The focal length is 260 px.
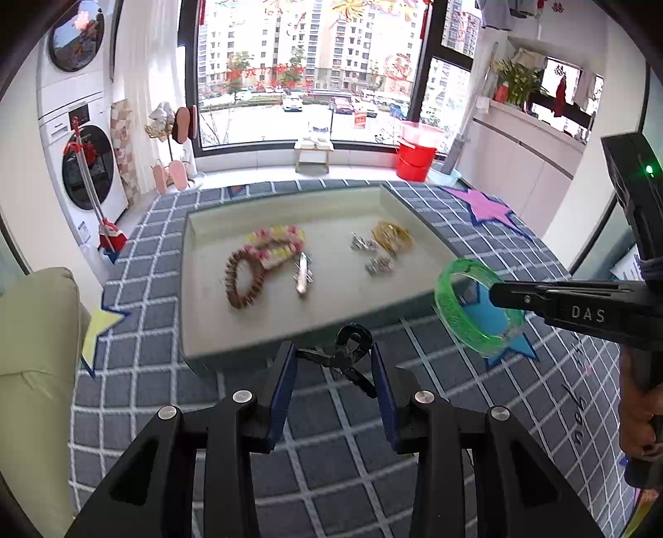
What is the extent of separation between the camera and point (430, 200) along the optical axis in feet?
1.429

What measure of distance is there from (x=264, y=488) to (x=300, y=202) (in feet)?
1.073

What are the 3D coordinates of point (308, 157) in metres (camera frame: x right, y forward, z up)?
(-0.193, 1.743, 0.945)

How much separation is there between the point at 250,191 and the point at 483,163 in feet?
6.562

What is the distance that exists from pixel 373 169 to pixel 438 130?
2.123 ft

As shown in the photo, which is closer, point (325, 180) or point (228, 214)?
point (228, 214)

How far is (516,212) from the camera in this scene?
4.680 feet

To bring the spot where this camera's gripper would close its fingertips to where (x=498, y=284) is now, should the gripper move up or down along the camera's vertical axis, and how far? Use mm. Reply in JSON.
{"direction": "up", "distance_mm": 34}

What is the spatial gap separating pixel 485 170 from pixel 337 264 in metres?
2.006

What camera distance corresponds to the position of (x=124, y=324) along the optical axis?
0.197 metres

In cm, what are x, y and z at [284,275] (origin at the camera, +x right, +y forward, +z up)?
(-5.2, 26.3, 0.9)

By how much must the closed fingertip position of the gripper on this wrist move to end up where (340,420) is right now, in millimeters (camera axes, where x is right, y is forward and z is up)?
(5, 41, -67)

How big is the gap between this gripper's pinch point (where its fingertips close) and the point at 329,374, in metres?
0.077

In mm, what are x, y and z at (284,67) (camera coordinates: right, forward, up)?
(-364, 1336, 1566)

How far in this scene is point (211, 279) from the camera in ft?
0.820

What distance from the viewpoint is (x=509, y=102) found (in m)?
1.313

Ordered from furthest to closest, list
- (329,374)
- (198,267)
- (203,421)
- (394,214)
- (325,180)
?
1. (325,180)
2. (394,214)
3. (198,267)
4. (329,374)
5. (203,421)

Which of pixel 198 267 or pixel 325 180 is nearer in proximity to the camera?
pixel 198 267

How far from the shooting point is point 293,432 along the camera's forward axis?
161 millimetres

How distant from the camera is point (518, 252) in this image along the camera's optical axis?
0.359 metres

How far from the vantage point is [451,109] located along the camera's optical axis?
1.696 m

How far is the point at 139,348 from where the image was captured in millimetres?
185

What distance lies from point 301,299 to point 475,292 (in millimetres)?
207

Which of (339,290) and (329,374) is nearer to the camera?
(329,374)

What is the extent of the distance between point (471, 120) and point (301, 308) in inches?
90.54

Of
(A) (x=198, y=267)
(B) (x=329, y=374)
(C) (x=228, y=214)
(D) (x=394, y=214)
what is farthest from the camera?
(D) (x=394, y=214)

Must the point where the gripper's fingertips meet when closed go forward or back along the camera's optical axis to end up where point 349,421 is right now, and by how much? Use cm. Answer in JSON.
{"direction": "forward", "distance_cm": 4.1}
